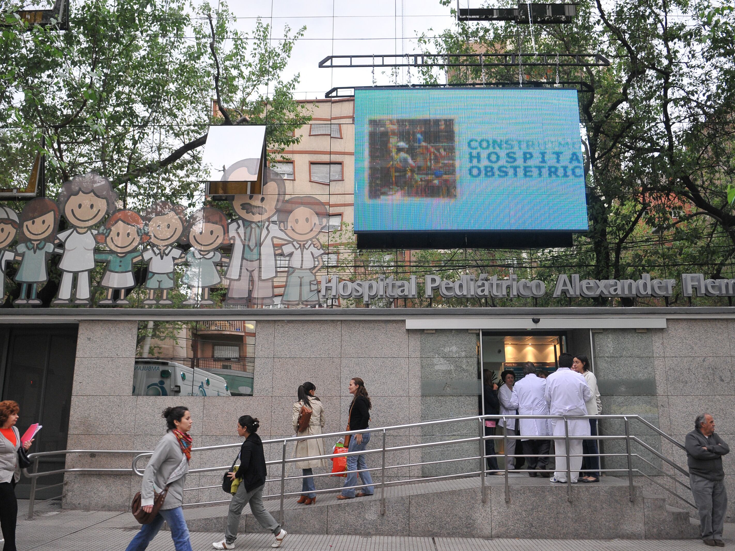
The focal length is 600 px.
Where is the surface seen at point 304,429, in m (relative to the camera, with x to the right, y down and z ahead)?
(-0.91, 2.25, 8.88)

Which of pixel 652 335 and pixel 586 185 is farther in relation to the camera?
pixel 586 185

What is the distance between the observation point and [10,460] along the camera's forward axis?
6699mm

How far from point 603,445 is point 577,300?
533 cm

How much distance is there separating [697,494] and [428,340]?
15.2 feet

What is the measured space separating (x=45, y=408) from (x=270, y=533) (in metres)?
6.04

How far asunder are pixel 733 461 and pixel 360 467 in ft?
20.9

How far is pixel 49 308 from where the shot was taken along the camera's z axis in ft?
38.3

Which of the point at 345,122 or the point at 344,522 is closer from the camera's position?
the point at 344,522

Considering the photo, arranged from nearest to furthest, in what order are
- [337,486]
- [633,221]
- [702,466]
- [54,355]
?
[702,466], [337,486], [54,355], [633,221]

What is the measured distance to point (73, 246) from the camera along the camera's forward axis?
12.0m

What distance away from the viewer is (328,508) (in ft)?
26.6

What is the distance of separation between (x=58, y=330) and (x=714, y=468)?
37.3ft

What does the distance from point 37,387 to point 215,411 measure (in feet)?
12.9

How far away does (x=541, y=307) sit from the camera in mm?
10937

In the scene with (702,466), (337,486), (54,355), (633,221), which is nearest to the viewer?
(702,466)

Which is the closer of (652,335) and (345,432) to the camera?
(345,432)

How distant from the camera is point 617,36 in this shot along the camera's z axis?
47.6 feet

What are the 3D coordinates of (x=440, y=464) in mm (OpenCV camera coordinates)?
(1251, 3221, 10286)

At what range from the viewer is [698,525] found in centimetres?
804

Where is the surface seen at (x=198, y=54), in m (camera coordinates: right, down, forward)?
(-4.73, -6.23, 17.16)

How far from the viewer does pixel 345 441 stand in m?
9.01

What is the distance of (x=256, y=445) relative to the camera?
7.24 m
